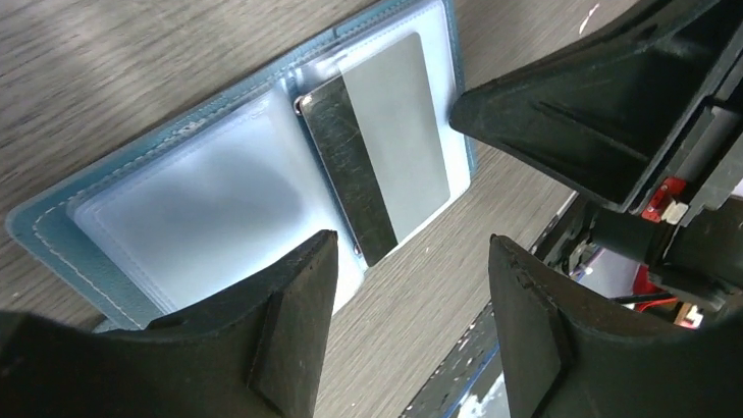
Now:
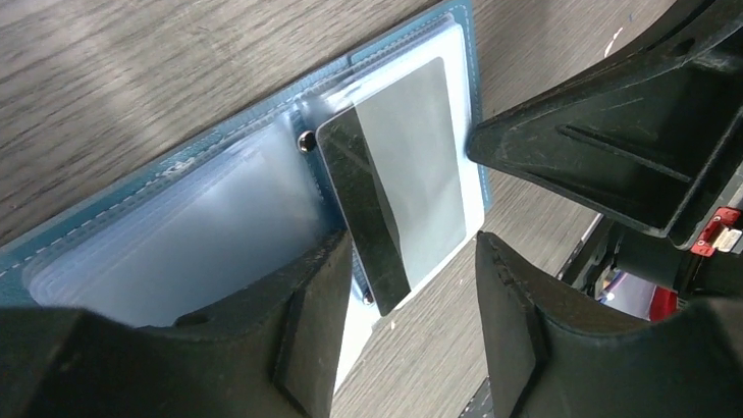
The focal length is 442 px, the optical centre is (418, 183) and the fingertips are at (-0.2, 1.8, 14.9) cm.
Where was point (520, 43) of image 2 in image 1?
[485, 17]
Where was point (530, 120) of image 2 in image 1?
[506, 94]
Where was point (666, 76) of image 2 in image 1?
[629, 60]
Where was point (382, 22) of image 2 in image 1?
out of view
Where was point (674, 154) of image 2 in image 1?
[634, 134]
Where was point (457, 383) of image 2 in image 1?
[425, 347]
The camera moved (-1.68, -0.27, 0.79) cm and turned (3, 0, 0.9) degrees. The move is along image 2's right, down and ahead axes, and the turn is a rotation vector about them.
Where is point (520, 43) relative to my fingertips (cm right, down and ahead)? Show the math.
In image 1: (485, 17)
Lens distortion: small
Without the rotation = (485, 17) rotated by (-3, 0, -0.9) degrees = (481, 42)
Shift in x = 481 - 520 = -39 px
Pixels from centre = 481 - 418 = 63 px
Depth = (focal length · move right - pixels from centre · move ahead) / shift = (442 · (-1.68) - 63 · 0.79) / (-39) = (-742.56 - 49.77) / (-39) = -792.33 / (-39) = 20.3 cm
Right of the camera = (x - centre x) · depth / focal length = (520 - 418) · 20.3 / 442 = 4.7 cm
Down from the camera = (y - centre y) · depth / focal length = (43 - 183) · 20.3 / 442 = -6.4 cm
Offset = (right, down, depth) - fingertips = (4.7, -6.4, 20.3) - (-0.2, 1.8, 14.9) = (4.9, -8.2, 5.4) cm
If I closed now, would that point be between the fingertips? no
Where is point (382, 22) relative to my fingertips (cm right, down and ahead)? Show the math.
In image 1: out of view, so can't triangulate
Depth ≈ 13.8 cm
Right of the camera = (x - centre x) · depth / focal length = (382 - 418) · 13.8 / 442 = -1.1 cm
Down from the camera = (y - centre y) · depth / focal length = (22 - 183) · 13.8 / 442 = -5.0 cm
Offset = (right, down, depth) - fingertips = (-1.1, -5.0, 13.8) - (-0.2, 1.8, 14.9) = (-0.9, -6.8, -1.1) cm
If I closed now, would that point be between the fingertips? no
